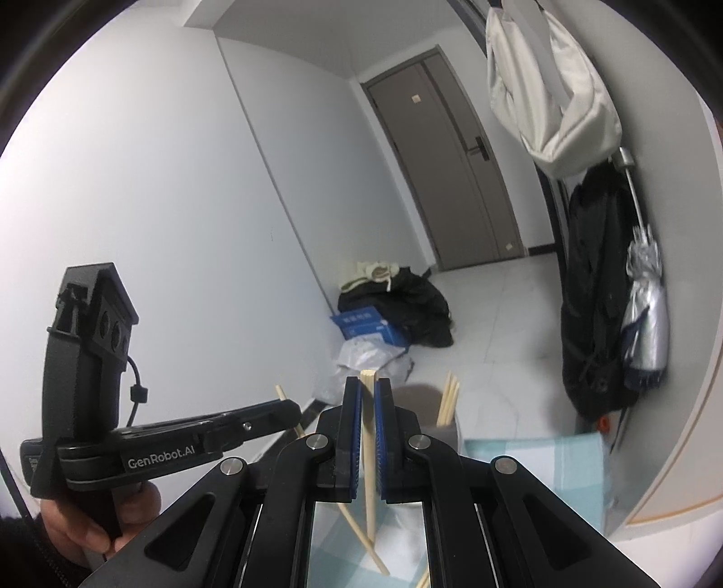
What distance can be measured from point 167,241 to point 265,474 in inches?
43.74

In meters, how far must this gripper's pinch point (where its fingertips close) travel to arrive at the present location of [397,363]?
1.213

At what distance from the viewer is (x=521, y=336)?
1.237 meters

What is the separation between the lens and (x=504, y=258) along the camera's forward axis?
2.273 metres

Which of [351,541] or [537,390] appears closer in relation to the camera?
[351,541]

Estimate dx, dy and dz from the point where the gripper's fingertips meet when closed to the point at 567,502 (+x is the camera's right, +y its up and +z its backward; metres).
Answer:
(0.238, -0.191, -0.082)

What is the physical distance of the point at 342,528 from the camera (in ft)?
1.035

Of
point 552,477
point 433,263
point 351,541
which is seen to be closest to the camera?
point 552,477

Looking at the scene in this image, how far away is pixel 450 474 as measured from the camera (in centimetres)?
6.2

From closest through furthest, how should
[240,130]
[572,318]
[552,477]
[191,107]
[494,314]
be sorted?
1. [552,477]
2. [572,318]
3. [191,107]
4. [240,130]
5. [494,314]

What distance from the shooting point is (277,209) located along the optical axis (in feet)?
4.224

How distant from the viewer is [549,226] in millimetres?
1888

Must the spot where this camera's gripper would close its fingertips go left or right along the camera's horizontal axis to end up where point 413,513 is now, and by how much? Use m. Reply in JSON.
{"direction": "right", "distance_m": 0.045}

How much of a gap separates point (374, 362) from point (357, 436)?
1.230m

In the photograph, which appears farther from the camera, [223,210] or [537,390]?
[223,210]

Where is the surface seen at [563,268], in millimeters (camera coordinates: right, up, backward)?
(657, 152, -769)

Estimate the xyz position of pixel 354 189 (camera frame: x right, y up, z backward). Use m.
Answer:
(-0.105, 0.876, -1.833)

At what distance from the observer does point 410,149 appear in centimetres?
218.3

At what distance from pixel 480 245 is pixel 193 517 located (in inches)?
102.89

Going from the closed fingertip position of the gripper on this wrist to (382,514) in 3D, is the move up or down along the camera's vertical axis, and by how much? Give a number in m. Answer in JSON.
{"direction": "down", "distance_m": 0.247}

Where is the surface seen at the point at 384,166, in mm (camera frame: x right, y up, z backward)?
(136, 1302, -2233)

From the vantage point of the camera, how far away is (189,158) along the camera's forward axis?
2.924 ft

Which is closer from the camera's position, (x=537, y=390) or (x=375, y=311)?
(x=537, y=390)

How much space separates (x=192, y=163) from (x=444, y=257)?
2.252m

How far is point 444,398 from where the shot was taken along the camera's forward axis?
26.1 centimetres

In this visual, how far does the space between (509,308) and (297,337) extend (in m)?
1.210

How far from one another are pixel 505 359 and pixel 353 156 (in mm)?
1750
